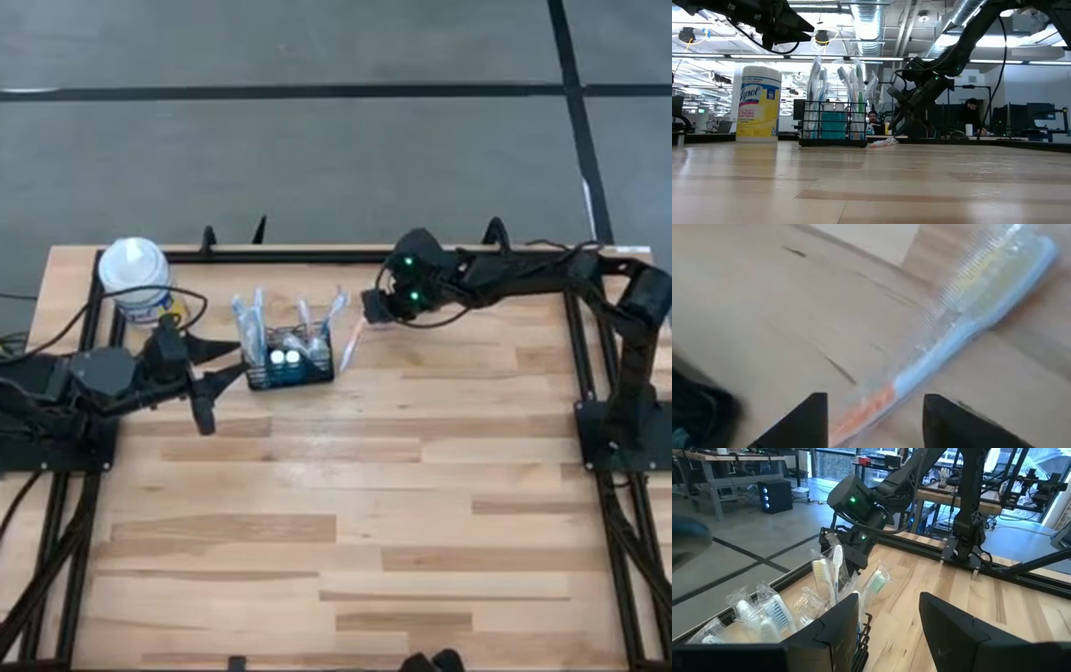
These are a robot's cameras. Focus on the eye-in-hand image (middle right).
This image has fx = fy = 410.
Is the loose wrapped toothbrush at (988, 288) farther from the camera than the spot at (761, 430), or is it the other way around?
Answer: The spot at (761, 430)
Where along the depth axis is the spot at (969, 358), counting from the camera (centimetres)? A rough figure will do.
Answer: 14 centimetres
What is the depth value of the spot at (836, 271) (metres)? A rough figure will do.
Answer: 0.17 metres
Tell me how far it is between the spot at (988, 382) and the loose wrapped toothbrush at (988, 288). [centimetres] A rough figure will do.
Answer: 3 centimetres
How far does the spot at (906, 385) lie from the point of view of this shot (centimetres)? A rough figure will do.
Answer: 15 centimetres
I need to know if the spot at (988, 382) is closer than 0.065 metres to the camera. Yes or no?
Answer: No
